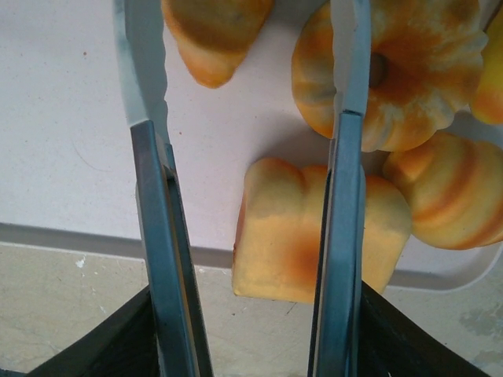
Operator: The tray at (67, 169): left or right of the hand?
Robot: left
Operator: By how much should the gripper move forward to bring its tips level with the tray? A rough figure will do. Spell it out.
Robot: eleven centimetres
